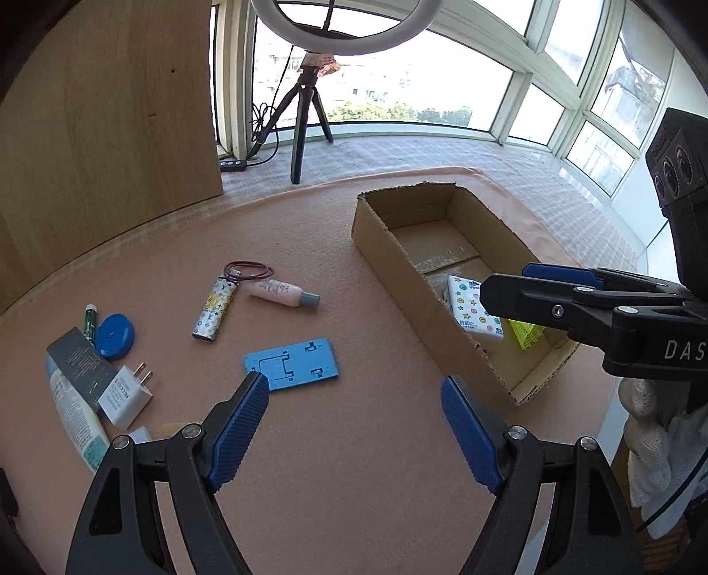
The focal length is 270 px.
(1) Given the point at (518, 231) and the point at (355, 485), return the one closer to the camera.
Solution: The point at (355, 485).
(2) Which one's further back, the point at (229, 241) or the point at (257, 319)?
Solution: The point at (229, 241).
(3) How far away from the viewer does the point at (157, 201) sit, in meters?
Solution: 0.294 metres.
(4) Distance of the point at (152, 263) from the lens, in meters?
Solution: 0.262 metres.
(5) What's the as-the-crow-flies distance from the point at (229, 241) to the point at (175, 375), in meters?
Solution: 0.171 metres.
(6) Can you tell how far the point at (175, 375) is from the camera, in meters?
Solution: 0.199 metres.
